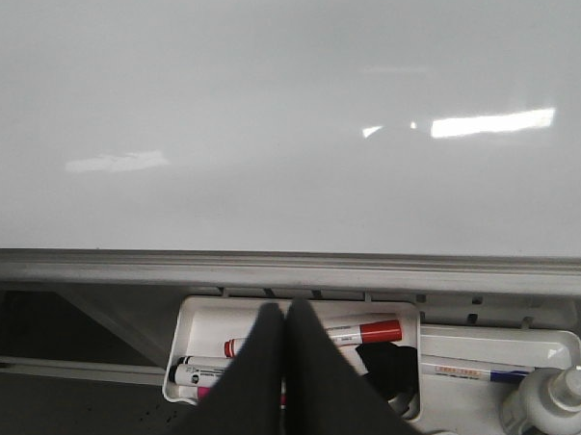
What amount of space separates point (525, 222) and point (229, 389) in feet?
0.600

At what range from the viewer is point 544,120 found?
20.2 centimetres

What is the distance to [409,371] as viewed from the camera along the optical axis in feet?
1.123

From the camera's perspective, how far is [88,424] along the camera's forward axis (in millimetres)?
1133

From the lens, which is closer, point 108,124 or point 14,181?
point 108,124

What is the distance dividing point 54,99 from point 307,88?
14.0 cm

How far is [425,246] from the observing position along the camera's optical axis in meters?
0.229

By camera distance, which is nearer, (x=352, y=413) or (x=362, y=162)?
(x=352, y=413)

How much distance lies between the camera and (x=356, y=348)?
0.371 metres

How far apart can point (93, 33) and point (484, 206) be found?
0.211 m

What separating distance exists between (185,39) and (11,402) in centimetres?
129.0

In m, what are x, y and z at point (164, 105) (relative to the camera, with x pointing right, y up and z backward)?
(-0.065, 0.058, -0.243)

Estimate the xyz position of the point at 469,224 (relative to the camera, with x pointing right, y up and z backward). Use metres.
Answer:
(0.084, -0.003, -0.221)

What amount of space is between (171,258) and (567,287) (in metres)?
0.199

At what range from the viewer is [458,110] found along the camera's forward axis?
0.210 meters

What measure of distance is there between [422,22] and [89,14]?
6.46 inches

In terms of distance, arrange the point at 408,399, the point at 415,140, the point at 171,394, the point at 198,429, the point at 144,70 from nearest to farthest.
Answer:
the point at 198,429 → the point at 415,140 → the point at 144,70 → the point at 408,399 → the point at 171,394

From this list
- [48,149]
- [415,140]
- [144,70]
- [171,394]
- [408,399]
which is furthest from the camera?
[171,394]

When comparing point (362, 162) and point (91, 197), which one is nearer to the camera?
point (362, 162)

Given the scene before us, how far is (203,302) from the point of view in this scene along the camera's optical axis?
404 mm

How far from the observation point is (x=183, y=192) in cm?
25.3

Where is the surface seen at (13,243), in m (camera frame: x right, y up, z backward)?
(-0.168, -0.015, -0.289)

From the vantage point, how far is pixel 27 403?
119.1 cm
